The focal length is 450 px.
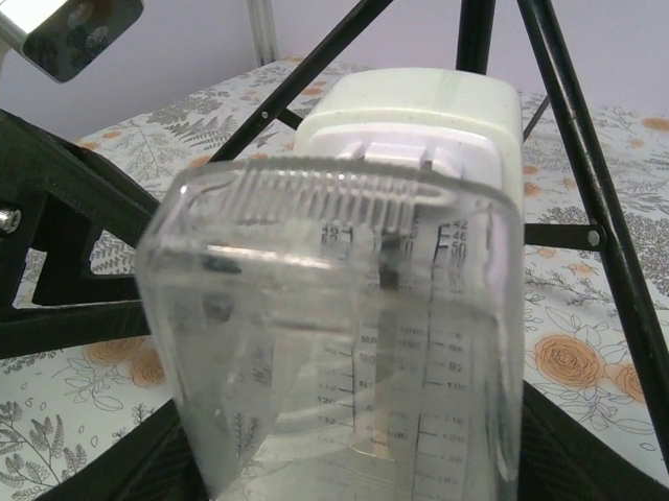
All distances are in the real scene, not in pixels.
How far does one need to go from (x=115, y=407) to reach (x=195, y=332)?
24.1cm

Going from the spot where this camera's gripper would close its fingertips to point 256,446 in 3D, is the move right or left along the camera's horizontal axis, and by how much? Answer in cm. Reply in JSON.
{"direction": "left", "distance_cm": 1.8}

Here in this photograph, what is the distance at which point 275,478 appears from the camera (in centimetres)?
7.3

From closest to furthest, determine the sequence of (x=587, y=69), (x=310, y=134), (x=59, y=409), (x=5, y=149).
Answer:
(x=310, y=134) < (x=5, y=149) < (x=59, y=409) < (x=587, y=69)

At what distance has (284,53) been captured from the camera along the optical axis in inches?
33.06

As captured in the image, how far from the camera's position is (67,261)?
0.602ft

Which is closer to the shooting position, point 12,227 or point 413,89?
point 413,89

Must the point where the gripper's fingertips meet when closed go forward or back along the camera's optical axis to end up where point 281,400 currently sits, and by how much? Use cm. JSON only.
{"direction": "back", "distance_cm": 2.8}

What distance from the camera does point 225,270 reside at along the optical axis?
61 mm

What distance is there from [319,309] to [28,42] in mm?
132

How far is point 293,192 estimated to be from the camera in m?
0.06

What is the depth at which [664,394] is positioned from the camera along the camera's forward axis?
0.17 metres

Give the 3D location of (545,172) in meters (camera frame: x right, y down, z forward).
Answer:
(0.211, -0.078, 0.440)

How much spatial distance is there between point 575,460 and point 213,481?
2.25 inches

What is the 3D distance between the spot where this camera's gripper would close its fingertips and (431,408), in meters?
0.03

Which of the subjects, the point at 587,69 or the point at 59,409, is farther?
the point at 587,69

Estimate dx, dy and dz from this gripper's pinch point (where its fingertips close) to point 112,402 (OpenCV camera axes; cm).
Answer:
(-13.7, 5.5, 17.2)

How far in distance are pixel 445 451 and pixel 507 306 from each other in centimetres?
2.4

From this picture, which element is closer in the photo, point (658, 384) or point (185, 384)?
point (185, 384)

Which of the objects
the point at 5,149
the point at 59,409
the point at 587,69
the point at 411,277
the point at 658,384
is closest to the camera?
the point at 411,277

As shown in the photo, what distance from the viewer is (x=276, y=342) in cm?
6.3

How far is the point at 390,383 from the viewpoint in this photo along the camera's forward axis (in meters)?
0.06

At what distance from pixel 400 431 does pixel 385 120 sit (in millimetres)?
51

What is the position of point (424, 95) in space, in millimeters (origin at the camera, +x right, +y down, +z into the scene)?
(16, -27, 79)

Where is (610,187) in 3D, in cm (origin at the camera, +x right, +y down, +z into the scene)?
(11.4, -2.6, 18.0)

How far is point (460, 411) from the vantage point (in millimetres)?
64

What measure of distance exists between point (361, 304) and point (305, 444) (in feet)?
0.08
